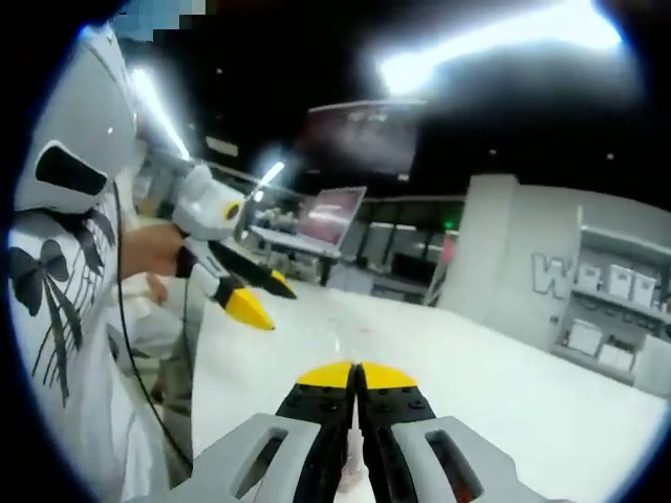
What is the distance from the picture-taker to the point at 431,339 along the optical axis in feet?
1.804

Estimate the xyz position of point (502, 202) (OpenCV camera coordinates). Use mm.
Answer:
(2283, -872, 2695)

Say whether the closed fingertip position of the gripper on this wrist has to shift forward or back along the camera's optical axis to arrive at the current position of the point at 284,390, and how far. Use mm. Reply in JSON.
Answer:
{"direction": "forward", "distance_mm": 62}

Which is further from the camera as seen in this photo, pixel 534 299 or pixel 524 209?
pixel 524 209

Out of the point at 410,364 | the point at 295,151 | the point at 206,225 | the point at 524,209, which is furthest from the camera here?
the point at 524,209

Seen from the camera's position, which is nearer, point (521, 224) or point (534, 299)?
point (534, 299)

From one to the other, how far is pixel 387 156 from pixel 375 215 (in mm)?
4422

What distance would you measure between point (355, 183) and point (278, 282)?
59.7 cm

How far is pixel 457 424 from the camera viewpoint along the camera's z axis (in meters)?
0.050

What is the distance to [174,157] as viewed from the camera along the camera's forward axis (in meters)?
3.469

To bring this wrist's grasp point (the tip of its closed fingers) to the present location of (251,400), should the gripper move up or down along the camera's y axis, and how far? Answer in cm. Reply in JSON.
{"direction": "down", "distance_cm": 7.0}

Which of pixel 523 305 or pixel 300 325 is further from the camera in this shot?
pixel 523 305

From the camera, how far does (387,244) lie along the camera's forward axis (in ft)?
15.376

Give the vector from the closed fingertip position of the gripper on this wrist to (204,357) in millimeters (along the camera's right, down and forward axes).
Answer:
(-165, 47, 52)

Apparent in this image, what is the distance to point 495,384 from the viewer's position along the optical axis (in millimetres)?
318

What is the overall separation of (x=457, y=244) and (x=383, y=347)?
320.6 centimetres

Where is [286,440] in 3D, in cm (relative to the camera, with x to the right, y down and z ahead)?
(-1.8, 5.1, 4.5)

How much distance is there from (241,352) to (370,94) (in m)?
3.135

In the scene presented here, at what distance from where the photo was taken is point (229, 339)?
9.42 inches

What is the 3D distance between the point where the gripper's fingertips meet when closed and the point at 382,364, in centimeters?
22.8

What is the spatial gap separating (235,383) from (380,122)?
0.882m

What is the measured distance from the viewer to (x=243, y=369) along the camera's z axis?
0.643ft

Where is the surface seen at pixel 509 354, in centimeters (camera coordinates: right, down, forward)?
(53.0, 31.6, 55.6)

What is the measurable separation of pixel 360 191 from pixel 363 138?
0.222 m

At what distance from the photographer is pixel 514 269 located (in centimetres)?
255.8

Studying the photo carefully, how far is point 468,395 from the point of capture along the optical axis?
0.869 ft

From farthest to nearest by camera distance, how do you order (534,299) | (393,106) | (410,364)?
(534,299), (393,106), (410,364)
